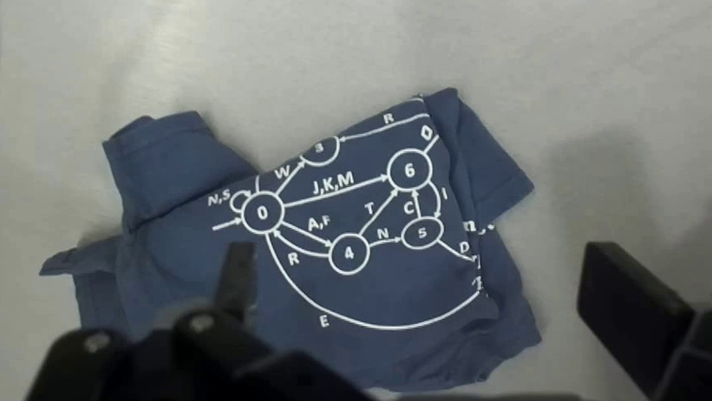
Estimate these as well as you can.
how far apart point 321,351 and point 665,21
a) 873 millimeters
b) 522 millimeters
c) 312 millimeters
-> c) 312 millimeters
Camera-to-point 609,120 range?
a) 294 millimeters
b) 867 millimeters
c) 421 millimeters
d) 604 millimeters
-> c) 421 millimeters
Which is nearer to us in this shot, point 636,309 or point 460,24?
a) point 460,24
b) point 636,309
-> b) point 636,309
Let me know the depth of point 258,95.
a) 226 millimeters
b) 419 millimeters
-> b) 419 millimeters
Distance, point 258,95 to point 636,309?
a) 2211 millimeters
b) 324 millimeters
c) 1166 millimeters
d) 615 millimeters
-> b) 324 millimeters
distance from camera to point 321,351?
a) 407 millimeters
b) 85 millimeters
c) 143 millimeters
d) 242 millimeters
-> a) 407 millimeters
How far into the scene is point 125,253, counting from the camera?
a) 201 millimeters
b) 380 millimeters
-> b) 380 millimeters
